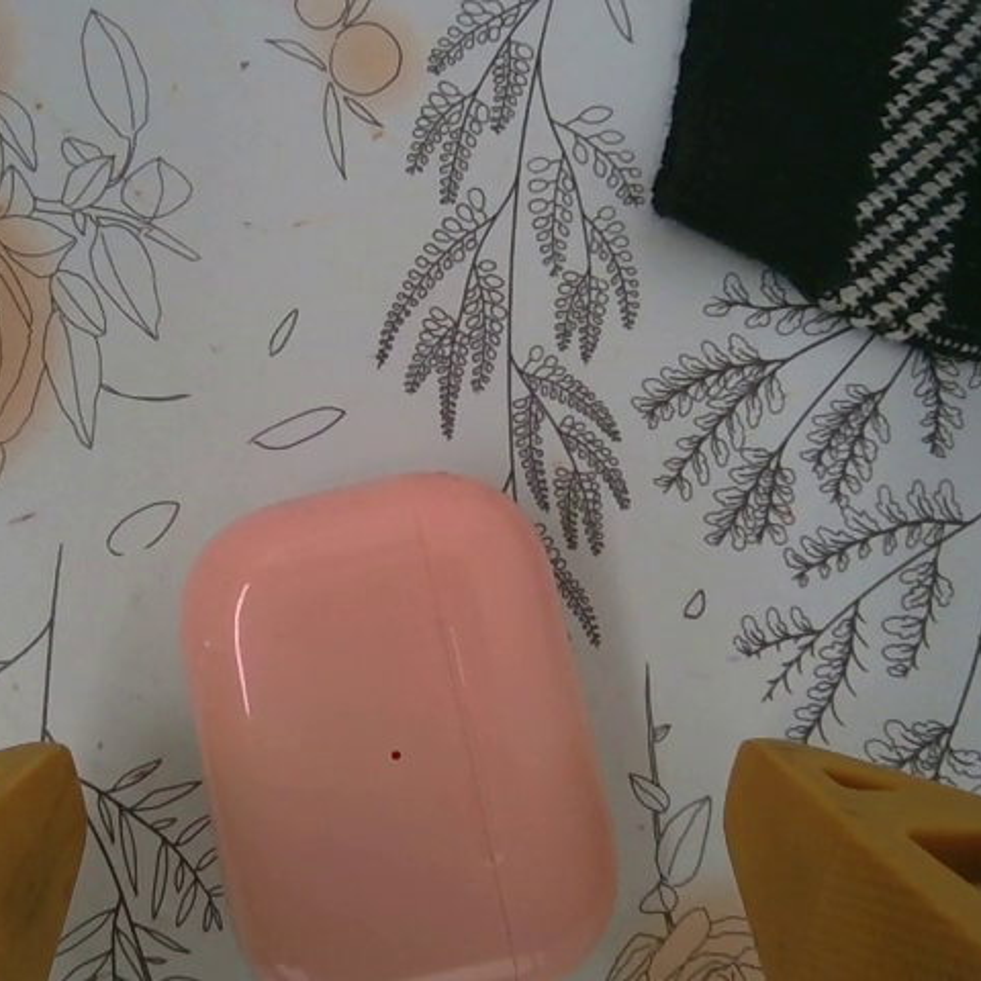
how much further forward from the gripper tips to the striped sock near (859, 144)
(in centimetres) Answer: roughly 5.3 centimetres
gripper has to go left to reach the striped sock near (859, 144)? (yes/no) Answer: no
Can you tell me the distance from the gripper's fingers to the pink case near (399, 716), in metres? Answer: roughly 0.012 metres
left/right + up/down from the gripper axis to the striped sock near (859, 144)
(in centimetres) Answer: 6.4 centimetres to the right, then 6.6 centimetres up
